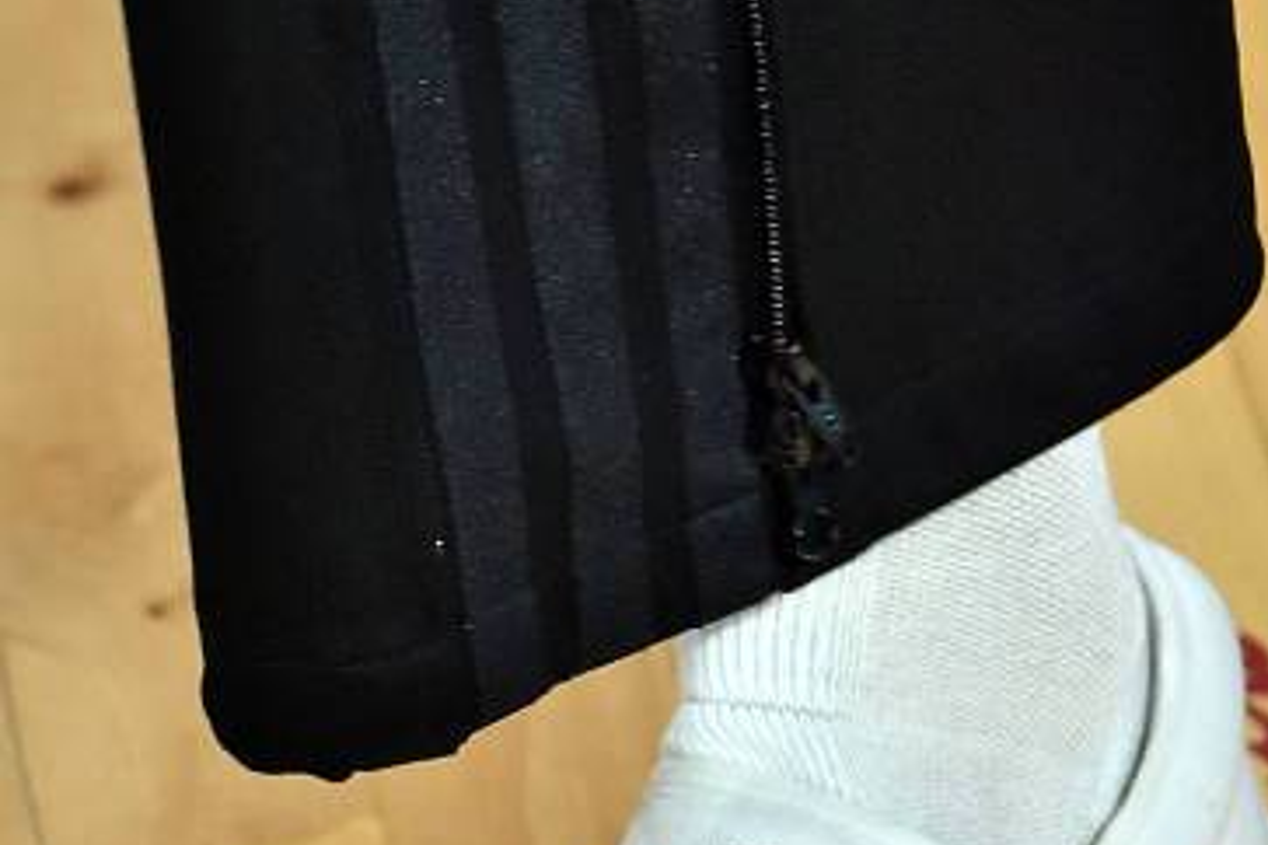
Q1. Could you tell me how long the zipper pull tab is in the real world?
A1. 4.2 cm

